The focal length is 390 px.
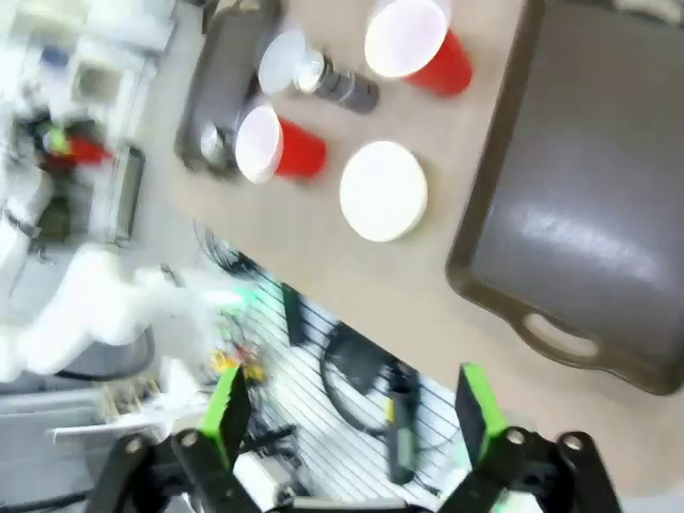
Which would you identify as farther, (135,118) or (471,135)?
(135,118)

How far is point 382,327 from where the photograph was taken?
50.5 centimetres

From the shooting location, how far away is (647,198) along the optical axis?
0.937ft

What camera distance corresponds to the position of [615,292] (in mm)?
310

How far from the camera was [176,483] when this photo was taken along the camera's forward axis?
9.1cm

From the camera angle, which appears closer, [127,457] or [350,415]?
[127,457]

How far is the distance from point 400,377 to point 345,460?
0.829 feet

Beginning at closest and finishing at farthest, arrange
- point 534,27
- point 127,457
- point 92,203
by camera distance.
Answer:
point 127,457 → point 534,27 → point 92,203

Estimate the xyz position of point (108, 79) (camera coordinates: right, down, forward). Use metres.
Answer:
(-2.445, -1.921, 3.204)

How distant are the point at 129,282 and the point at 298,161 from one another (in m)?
0.504

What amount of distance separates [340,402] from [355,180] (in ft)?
1.571

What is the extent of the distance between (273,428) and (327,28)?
2.913ft

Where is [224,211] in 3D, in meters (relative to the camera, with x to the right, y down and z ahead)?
(-0.240, -0.107, 0.761)

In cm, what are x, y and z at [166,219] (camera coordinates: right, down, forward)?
(-156.9, -39.2, 319.5)

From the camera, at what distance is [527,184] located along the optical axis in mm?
372

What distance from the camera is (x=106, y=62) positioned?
3116mm

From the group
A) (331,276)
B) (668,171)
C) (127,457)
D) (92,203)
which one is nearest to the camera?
(127,457)

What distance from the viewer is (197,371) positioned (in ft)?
3.680

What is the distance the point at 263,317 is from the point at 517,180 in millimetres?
690

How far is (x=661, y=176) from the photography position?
274 mm

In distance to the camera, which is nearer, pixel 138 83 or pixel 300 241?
pixel 300 241

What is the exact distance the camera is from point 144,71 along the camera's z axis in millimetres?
3473

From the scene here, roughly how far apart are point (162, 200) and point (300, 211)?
123.04 inches
